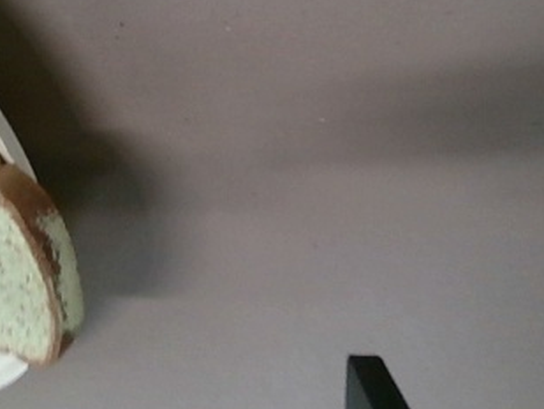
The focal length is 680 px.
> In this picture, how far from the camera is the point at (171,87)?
28.1 centimeters
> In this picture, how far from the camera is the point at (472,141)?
26.3 centimeters
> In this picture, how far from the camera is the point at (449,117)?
25.9 centimeters
